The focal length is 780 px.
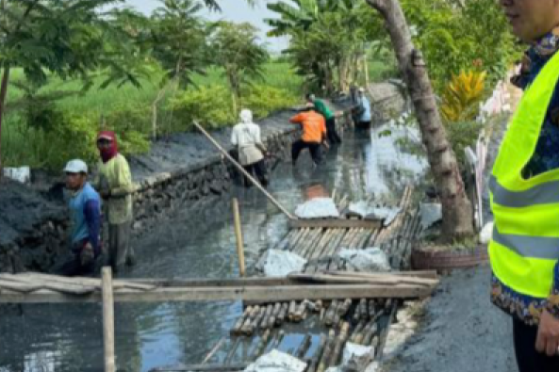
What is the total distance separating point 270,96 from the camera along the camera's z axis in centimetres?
2198

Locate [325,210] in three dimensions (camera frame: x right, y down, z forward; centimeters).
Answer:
(60, 32, 1011)

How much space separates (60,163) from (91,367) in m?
5.78

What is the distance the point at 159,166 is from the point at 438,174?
7669mm

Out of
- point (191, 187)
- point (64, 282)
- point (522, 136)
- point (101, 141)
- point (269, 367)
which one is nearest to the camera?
point (522, 136)

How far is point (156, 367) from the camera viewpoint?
587 centimetres

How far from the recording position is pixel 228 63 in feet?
59.6

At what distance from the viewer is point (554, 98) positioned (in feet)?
5.84

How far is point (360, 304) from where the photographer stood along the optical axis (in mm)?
6580

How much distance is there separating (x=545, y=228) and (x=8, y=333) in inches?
272

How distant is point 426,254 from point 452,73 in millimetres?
4000

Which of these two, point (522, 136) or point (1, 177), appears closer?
point (522, 136)

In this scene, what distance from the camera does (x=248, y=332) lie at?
6417 millimetres

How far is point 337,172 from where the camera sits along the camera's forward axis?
649 inches

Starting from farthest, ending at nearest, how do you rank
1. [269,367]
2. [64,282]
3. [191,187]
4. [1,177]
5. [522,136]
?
[191,187] > [1,177] > [64,282] > [269,367] > [522,136]

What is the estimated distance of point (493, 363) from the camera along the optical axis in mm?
4259

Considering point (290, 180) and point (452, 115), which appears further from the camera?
point (290, 180)

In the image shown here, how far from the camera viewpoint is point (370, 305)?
21.2 feet

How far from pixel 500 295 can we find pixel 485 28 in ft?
30.4

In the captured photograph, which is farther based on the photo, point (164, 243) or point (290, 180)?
point (290, 180)

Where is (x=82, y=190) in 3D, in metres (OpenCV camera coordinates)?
(-2.09, 0.06, 8.62)

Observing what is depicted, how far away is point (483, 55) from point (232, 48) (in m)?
8.34

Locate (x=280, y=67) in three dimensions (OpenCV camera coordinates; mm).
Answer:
(81, -5523, 36919)
